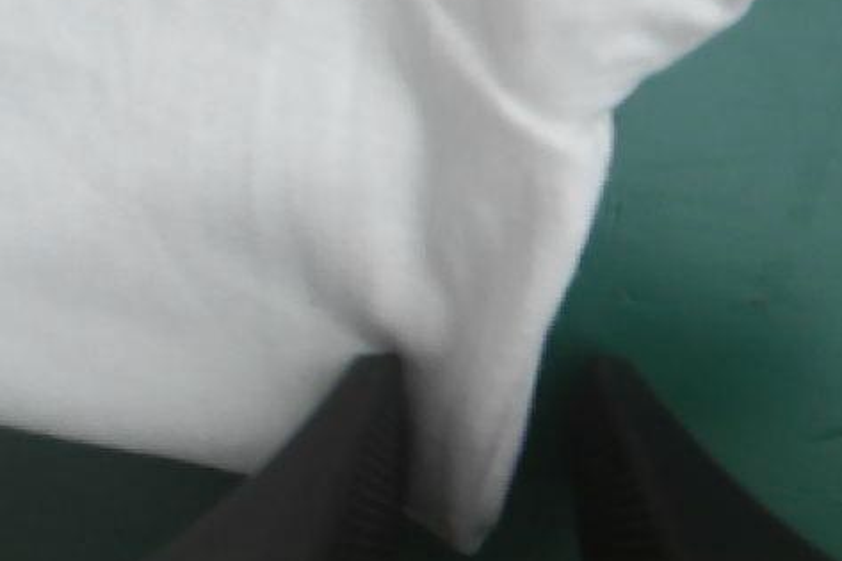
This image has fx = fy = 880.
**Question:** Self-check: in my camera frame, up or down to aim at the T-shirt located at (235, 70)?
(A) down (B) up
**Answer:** B

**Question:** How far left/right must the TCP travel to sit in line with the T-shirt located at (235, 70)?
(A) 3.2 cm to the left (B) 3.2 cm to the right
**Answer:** A

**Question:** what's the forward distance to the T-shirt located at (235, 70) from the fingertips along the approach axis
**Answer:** 0.5 cm

